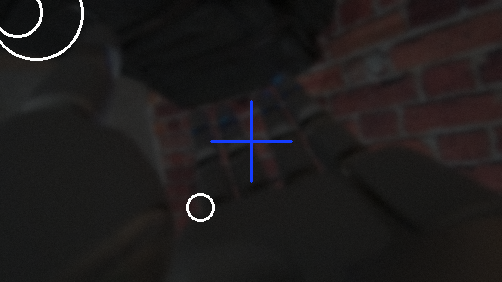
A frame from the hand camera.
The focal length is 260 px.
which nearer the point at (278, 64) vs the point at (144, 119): the point at (278, 64)
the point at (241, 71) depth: 45.5 cm
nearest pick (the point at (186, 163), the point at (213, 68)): the point at (213, 68)
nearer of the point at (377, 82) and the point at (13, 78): the point at (377, 82)
